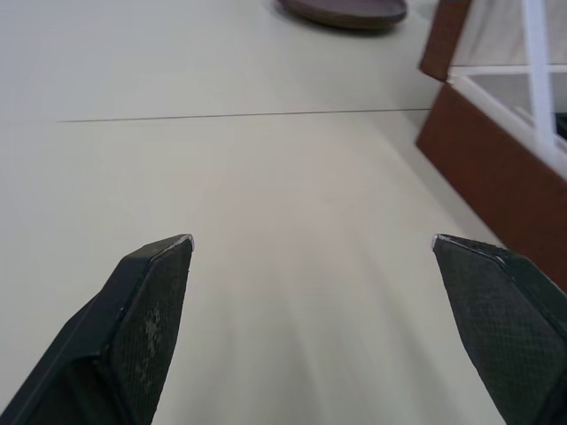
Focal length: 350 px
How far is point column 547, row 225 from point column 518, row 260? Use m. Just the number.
0.141

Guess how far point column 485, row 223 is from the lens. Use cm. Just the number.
21.5

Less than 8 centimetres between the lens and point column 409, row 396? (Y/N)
N.

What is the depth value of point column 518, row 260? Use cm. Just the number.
7.3

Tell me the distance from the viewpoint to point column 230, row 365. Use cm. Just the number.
14.3

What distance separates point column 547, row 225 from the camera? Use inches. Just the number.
7.2

